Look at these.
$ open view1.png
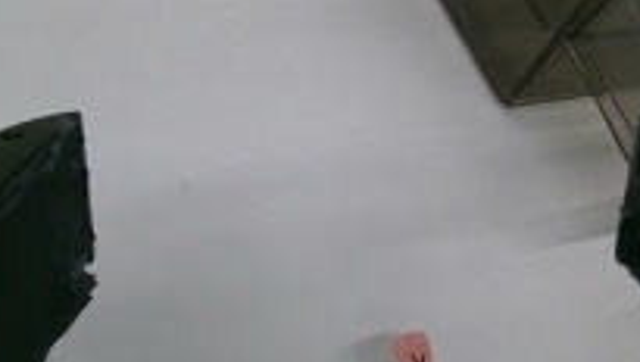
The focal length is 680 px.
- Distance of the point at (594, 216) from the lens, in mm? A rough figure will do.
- From the viewpoint of this photo, the point at (594, 216) is 221 mm away.
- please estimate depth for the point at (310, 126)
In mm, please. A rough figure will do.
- In this image, the depth of the point at (310, 126) is roughly 209 mm.
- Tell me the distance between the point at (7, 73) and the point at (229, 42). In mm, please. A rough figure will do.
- The distance of the point at (7, 73) from the point at (229, 42) is about 68 mm.
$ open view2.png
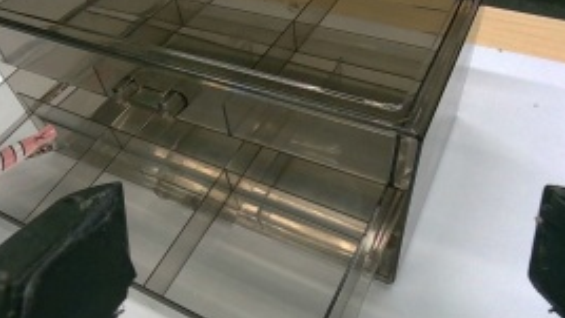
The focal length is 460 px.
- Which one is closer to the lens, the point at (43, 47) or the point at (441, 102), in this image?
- The nearer to the camera, of the point at (43, 47) and the point at (441, 102), is the point at (441, 102).
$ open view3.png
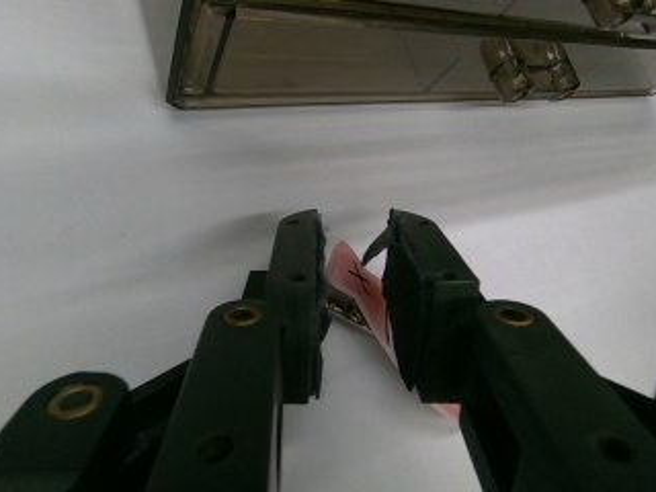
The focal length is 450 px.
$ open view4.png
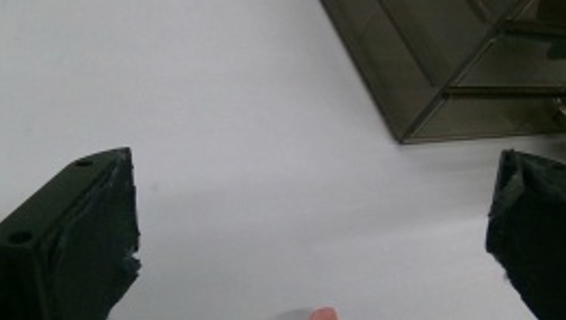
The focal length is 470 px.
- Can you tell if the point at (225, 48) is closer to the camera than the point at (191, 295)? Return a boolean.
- False
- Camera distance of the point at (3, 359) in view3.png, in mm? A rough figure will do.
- The distance between the camera and the point at (3, 359) in view3.png comes out to 81 mm.
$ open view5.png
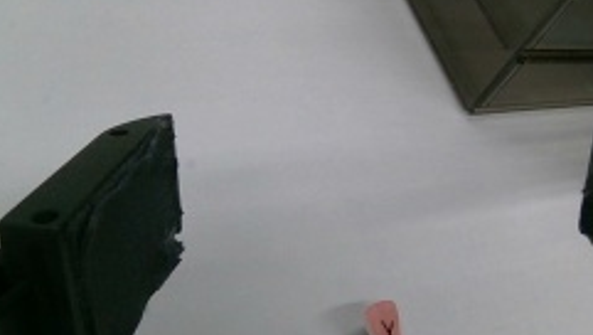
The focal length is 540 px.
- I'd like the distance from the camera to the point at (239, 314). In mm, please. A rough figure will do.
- The point at (239, 314) lies at roughly 150 mm from the camera.
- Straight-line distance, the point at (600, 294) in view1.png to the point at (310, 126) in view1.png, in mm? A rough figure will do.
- Between the point at (600, 294) in view1.png and the point at (310, 126) in view1.png, the distance is 101 mm.
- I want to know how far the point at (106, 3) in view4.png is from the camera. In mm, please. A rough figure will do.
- The range from the camera to the point at (106, 3) in view4.png is 214 mm.
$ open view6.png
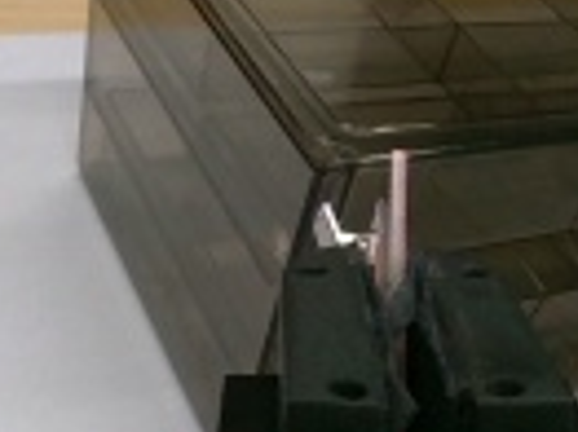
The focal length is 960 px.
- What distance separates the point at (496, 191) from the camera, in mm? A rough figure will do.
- The distance between the camera and the point at (496, 191) comes out to 212 mm.
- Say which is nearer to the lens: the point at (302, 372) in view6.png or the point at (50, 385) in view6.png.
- Comparing the point at (302, 372) in view6.png and the point at (50, 385) in view6.png, the smaller distance from the camera belongs to the point at (302, 372) in view6.png.
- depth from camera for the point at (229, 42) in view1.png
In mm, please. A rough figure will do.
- The camera is separated from the point at (229, 42) in view1.png by 219 mm.
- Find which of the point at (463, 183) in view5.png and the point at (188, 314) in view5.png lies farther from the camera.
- Seen from the camera, of the point at (463, 183) in view5.png and the point at (188, 314) in view5.png the further one is the point at (463, 183) in view5.png.
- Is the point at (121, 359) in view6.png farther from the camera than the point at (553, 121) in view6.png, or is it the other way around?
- Seen from the camera, of the point at (121, 359) in view6.png and the point at (553, 121) in view6.png the further one is the point at (121, 359) in view6.png.
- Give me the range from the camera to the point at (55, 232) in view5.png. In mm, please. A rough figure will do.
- Seen from the camera, the point at (55, 232) in view5.png lies at a depth of 67 mm.
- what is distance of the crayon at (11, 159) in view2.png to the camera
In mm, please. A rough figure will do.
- The z-distance from the camera to the crayon at (11, 159) in view2.png is 245 mm.
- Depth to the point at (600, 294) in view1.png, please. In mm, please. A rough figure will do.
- The point at (600, 294) in view1.png is at a depth of 205 mm.
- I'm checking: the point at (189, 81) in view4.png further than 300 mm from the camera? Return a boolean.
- False
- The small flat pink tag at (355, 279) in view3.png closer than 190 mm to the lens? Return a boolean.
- True
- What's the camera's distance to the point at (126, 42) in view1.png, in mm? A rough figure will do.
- The point at (126, 42) in view1.png is at a depth of 207 mm.
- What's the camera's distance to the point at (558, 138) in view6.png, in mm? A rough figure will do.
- The point at (558, 138) in view6.png appears at a camera distance of 211 mm.
